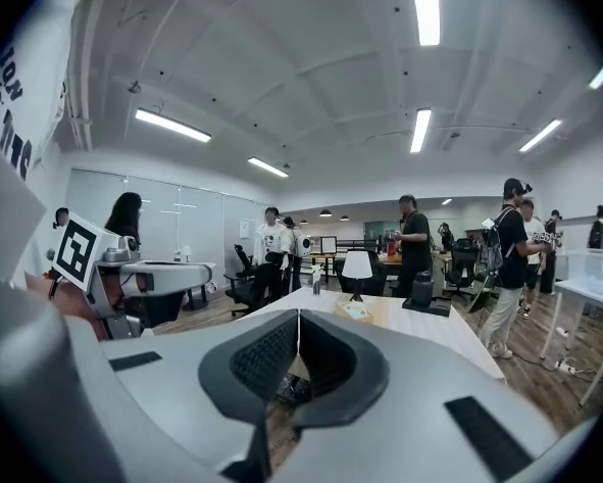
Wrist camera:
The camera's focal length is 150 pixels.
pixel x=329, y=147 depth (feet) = 11.7
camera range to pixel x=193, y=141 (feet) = 8.6
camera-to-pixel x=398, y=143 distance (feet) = 10.4
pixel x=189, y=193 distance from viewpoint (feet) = 9.2
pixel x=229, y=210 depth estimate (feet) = 12.2
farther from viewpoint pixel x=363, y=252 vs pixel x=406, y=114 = pixel x=406, y=114
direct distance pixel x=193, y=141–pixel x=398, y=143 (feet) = 16.3
